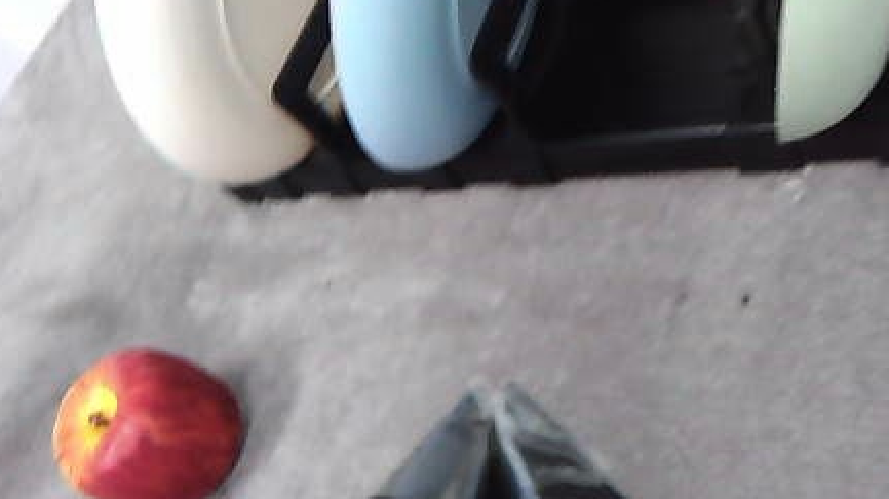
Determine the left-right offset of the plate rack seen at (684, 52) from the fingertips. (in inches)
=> right: 3.3 in
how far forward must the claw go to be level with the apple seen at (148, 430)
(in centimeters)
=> 21.8 cm
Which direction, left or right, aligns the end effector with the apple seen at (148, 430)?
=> left
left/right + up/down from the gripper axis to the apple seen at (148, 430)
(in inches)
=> left: 5.7 in, down: 5.7 in
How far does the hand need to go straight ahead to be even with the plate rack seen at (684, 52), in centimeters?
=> 29.3 cm
